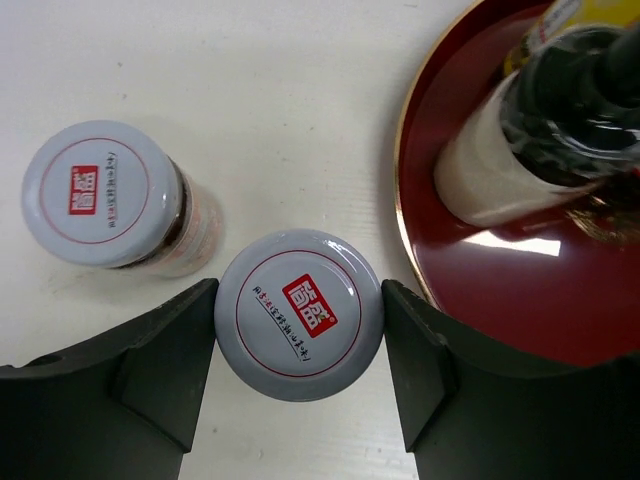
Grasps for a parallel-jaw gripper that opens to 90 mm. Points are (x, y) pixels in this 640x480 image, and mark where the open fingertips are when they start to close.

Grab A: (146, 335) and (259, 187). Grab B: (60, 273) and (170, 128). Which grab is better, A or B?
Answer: B

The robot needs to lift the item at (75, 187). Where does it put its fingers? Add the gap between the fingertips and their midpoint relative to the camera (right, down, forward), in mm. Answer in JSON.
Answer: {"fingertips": [[85, 286], [171, 132]], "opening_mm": 84, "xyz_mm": [-88, -18, 185]}

